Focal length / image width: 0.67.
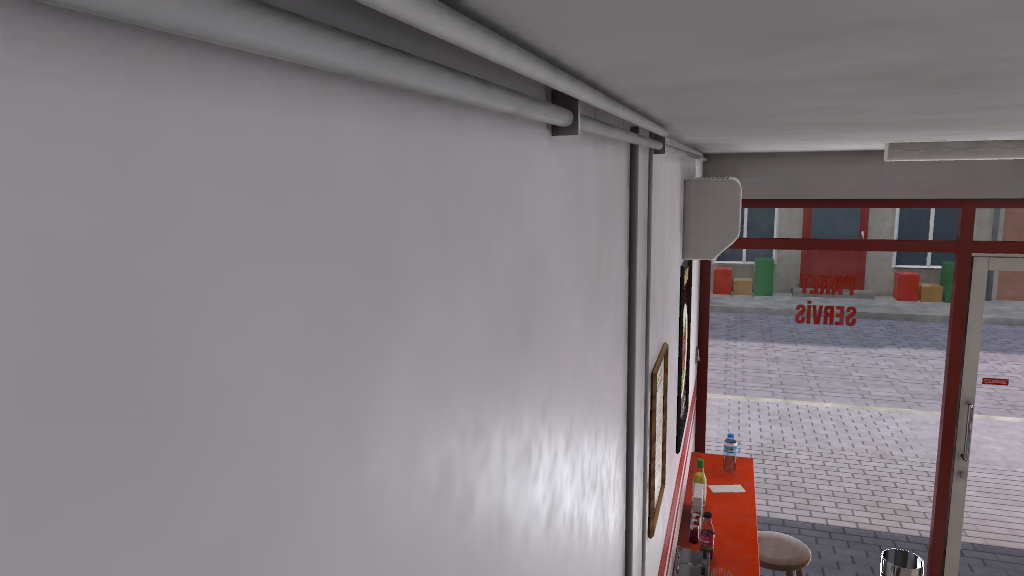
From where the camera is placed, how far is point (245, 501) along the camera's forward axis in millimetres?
274

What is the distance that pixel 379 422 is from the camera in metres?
0.377

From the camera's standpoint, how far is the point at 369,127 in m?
0.356

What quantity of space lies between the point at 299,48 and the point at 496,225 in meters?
0.300

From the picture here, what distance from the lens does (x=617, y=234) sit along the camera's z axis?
1126 mm

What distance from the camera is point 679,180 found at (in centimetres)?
232.3

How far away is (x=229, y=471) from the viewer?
0.868 feet

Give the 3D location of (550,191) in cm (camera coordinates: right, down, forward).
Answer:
(3.9, -9.8, 70.8)

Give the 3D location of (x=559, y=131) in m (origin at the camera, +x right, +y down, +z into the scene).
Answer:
(0.048, -0.157, 0.700)

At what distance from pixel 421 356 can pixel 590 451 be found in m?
0.597

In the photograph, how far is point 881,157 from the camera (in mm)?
3631

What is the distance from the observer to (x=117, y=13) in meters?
0.190

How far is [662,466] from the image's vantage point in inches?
79.45

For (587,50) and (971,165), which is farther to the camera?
(971,165)

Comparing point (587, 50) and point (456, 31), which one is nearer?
point (456, 31)

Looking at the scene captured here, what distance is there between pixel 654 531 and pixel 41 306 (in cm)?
176.4

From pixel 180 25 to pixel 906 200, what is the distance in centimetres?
407.8

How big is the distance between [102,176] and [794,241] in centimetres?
401.2

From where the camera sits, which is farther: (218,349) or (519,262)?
(519,262)

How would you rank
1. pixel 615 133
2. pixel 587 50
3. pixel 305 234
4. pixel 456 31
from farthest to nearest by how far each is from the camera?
pixel 615 133 → pixel 587 50 → pixel 456 31 → pixel 305 234

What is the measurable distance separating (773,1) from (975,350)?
4056 millimetres

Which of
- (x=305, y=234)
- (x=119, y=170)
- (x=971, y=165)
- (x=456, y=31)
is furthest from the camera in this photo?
(x=971, y=165)

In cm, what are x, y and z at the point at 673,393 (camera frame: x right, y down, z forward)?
(55.7, 36.4, 240.7)
